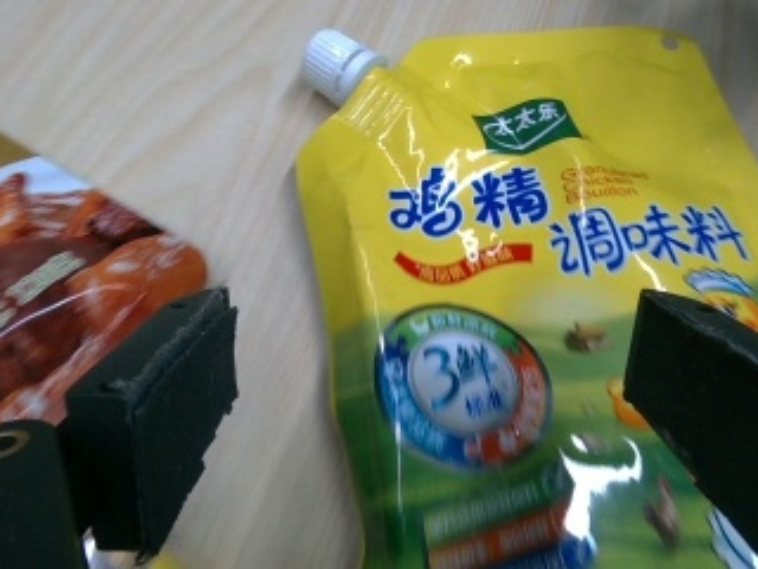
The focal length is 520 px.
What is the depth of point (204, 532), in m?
0.119
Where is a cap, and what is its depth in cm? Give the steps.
Pixel: (339, 62)
Endpoints: (312, 87), (356, 44)
Size in pixels = sqrt((356 - 312)**2 + (87 - 44)**2) = 62 px
True size ~ 2.0 cm
Depth = focal length * true size / size in pixels = 520 * 2.0 / 62 = 16.8 cm
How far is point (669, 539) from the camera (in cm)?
10.4
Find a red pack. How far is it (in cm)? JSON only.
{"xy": [15, 278], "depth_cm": 13.2}
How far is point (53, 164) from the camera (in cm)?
15.4
